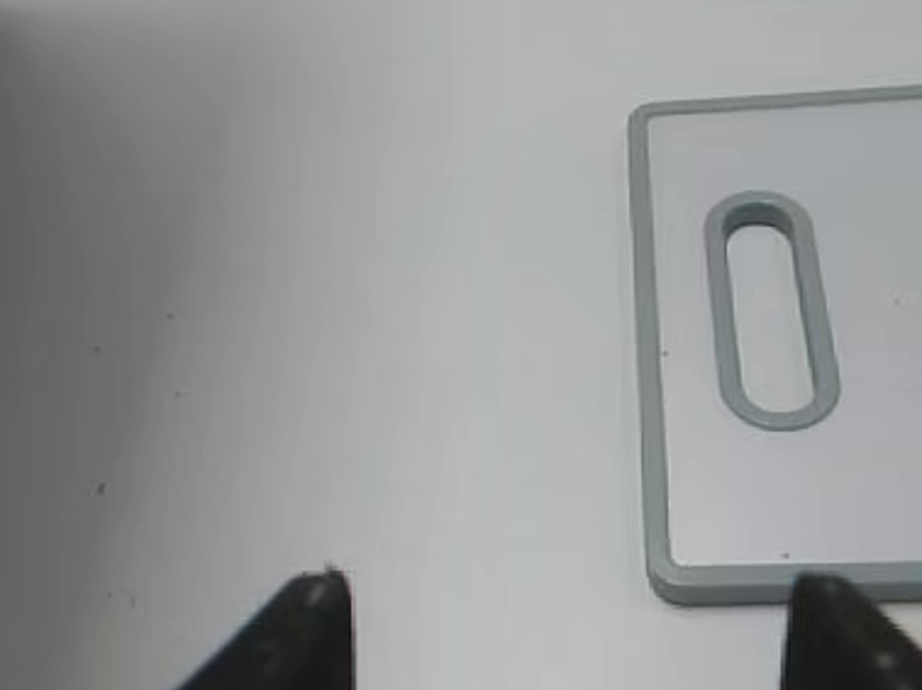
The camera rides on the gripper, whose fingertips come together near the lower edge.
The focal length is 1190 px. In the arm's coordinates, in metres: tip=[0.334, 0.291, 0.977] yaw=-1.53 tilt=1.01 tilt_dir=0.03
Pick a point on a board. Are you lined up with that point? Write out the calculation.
Board: pixel (903, 505)
Where the gripper would land, going straight down: below the picture
Error right in the picture ≈ 0.111 m
Error up in the picture ≈ 0.140 m
Picture right, in the arm's axes = (cos(yaw), sin(yaw)) = (cos(-1.53), sin(-1.53)) = (0.041, -0.999)
Picture up, in the arm's axes = (-sin(yaw), cos(yaw)) = (0.999, 0.041)
Move = error right × picture right + error up × picture up = 0.111 × (0.041, -0.999) + 0.140 × (0.999, 0.041) = (0.144, -0.105) m
Goal = tip + move = (0.334, 0.291) + (0.144, -0.105) = (0.478, 0.186) m
Distance to move = √(0.144² + (-0.105)²) = 0.178 m
Lined up (within 0.02 m)? 0.178 ≥ 0.02, so no
